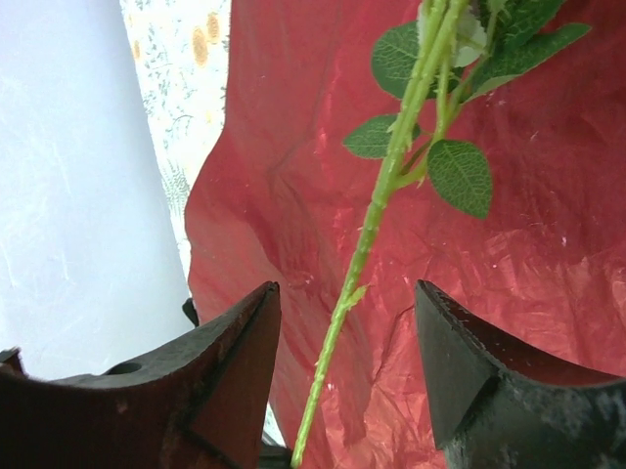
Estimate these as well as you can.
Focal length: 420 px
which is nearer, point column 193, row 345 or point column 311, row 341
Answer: Point column 193, row 345.
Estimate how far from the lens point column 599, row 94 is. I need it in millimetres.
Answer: Approximately 137 millimeters.
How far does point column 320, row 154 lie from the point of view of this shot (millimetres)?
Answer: Approximately 294 millimeters.
